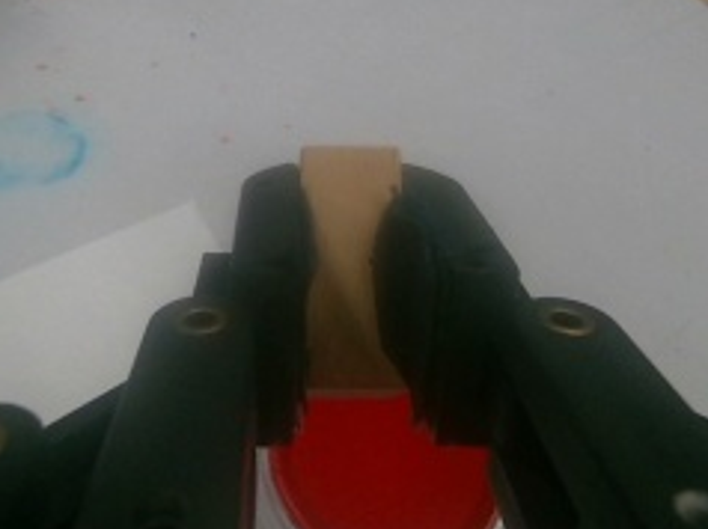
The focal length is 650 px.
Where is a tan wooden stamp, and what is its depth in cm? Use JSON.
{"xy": [349, 248], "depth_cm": 9.8}
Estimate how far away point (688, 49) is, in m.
0.362
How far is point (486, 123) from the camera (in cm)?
31.2
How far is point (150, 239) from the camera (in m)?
0.257
